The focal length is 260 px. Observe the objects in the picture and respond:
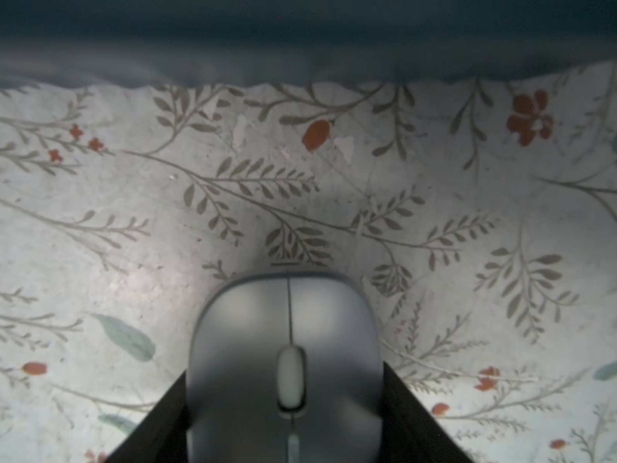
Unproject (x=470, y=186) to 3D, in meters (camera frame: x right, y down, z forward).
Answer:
(0.062, -0.016, 0.103)

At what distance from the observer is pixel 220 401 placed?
0.223 feet

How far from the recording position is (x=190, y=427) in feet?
0.222

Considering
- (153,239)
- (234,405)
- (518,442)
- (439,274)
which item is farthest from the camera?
(518,442)

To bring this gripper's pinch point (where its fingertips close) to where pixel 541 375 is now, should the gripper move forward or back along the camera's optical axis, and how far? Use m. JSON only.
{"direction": "forward", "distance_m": 0.035}

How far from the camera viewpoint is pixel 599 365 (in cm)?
13.4

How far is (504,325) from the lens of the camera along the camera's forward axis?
12.1 centimetres

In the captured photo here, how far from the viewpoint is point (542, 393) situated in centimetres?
13.3

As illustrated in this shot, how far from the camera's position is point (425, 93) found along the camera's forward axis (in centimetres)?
9.2

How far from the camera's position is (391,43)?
84 millimetres

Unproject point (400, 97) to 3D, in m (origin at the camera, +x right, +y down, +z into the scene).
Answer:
(0.031, -0.043, 0.091)

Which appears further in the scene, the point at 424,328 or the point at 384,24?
the point at 424,328

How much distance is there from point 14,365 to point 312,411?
112 millimetres

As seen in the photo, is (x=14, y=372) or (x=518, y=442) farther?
(x=518, y=442)

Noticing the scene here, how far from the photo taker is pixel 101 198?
0.271ft

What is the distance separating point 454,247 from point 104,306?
13.5 centimetres

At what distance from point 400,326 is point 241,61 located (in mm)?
110

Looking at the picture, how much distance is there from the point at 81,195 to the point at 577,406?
0.767ft

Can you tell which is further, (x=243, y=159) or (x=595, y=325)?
(x=595, y=325)

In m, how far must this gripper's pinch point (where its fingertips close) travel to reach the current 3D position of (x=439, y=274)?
0.069

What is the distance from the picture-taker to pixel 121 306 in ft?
0.300

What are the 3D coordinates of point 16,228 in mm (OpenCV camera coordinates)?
(-98, -1, 80)

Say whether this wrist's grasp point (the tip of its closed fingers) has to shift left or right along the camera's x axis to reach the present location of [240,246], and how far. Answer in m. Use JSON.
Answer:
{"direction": "left", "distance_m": 0.020}

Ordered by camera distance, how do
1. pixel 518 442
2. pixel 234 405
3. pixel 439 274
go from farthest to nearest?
pixel 518 442, pixel 439 274, pixel 234 405

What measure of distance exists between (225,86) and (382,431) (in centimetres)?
10.7

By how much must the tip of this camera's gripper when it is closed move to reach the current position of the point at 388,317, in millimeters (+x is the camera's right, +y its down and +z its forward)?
(38, -16, 15)

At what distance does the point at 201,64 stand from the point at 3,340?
0.116 m
